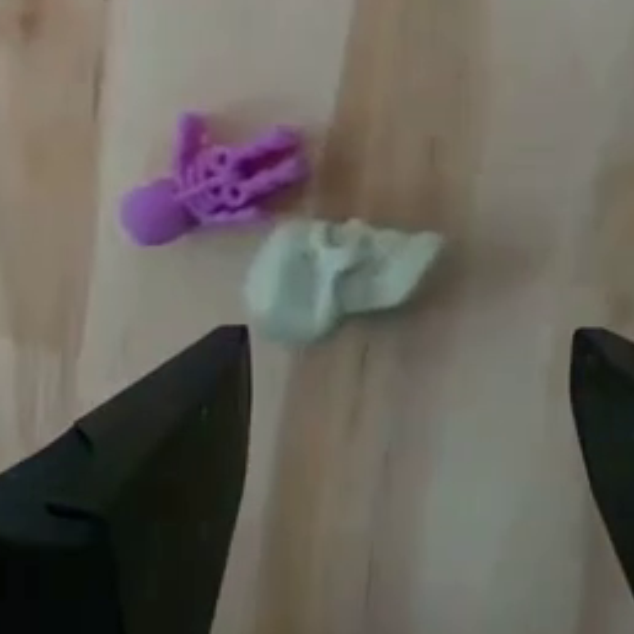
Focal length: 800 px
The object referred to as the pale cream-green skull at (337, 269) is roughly 3.0 cm long.
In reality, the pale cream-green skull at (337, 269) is 1.7 cm wide.
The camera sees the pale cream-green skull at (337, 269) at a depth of 13.4 cm.
